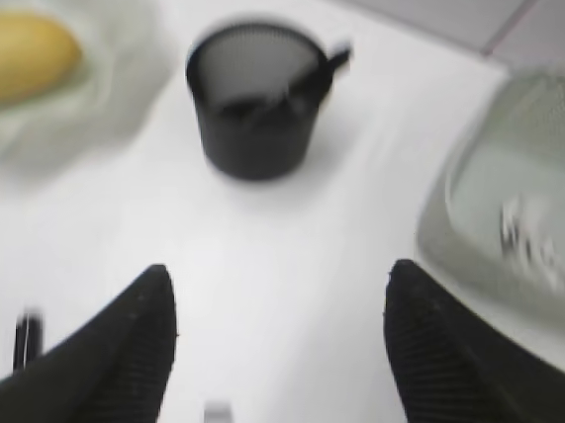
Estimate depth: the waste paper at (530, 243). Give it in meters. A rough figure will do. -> Maybe 0.33 meters.
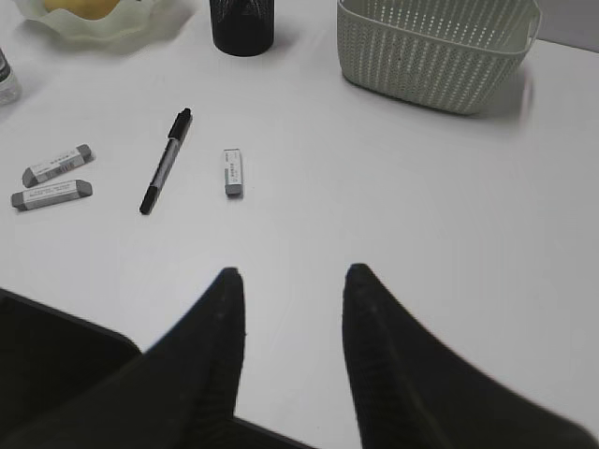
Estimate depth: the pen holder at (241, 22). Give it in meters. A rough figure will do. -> Maybe 0.53 meters.
